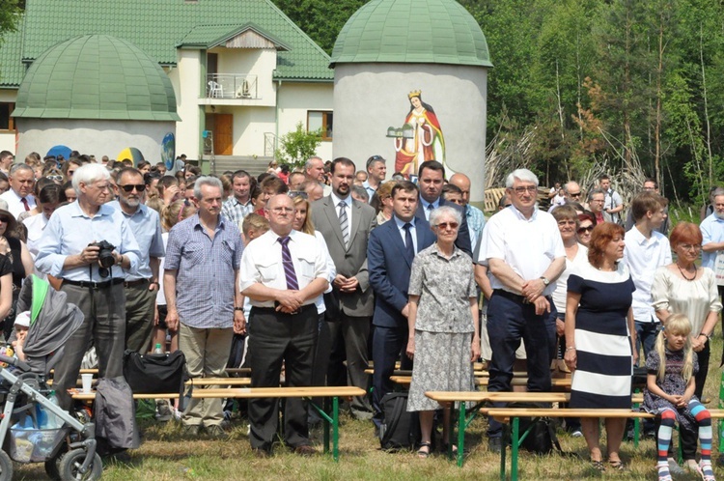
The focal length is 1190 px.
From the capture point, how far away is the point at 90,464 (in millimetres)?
7934

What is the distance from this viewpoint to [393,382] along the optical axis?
9.74m

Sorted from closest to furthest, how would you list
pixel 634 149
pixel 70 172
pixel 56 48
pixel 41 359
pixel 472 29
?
pixel 41 359 < pixel 70 172 < pixel 472 29 < pixel 56 48 < pixel 634 149

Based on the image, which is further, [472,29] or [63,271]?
[472,29]

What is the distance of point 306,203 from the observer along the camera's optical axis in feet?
31.7

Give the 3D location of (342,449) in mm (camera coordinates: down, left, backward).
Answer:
(1639, 155, -9328)

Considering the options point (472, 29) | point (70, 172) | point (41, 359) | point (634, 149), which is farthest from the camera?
point (634, 149)

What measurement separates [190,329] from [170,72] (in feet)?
144

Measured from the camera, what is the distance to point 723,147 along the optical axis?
156ft

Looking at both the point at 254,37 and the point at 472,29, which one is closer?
the point at 472,29

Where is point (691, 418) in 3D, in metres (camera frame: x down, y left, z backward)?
(1.27, -2.35, -8.48)

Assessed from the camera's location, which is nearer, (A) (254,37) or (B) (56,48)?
(B) (56,48)

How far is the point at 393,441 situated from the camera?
9203 millimetres

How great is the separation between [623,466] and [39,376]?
13.8 ft

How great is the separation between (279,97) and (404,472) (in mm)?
45080

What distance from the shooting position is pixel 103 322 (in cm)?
845

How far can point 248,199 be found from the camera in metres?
12.9

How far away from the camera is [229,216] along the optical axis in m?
12.6

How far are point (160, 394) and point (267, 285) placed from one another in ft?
3.68

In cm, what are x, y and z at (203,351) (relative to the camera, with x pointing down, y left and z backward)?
(92, 132, -989)

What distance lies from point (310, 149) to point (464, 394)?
38794mm

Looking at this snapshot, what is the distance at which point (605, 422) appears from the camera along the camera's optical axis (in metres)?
8.75

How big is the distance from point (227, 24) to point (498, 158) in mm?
14020
